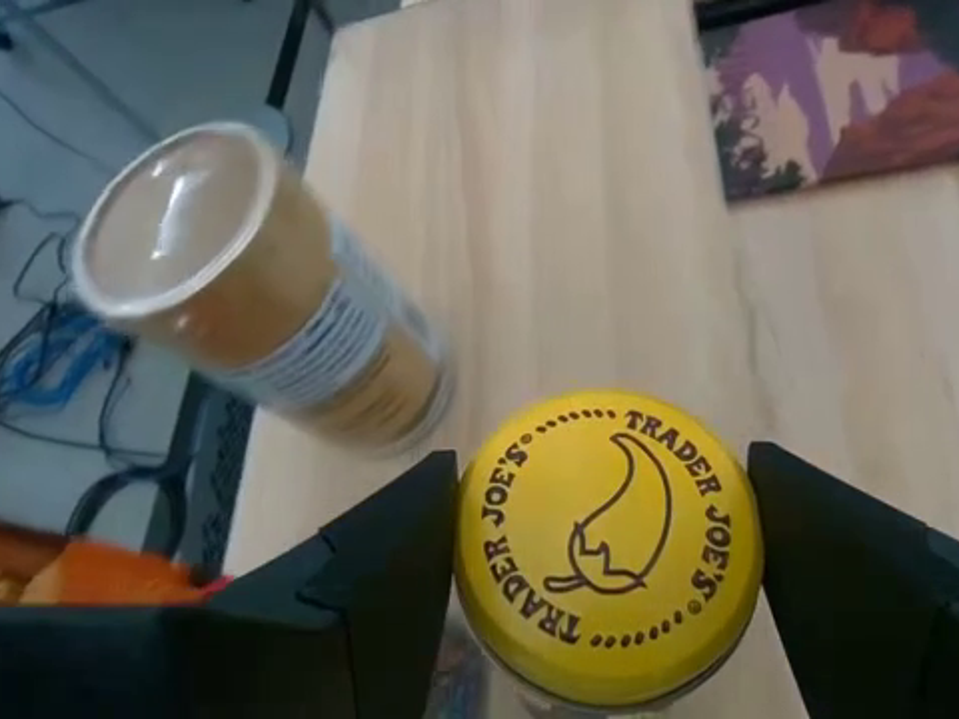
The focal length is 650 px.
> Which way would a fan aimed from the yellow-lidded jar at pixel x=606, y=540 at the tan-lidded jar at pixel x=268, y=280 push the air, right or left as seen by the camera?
left
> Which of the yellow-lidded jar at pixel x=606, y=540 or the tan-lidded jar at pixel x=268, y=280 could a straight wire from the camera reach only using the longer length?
the tan-lidded jar
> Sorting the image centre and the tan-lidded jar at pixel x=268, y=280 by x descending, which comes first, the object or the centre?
the centre
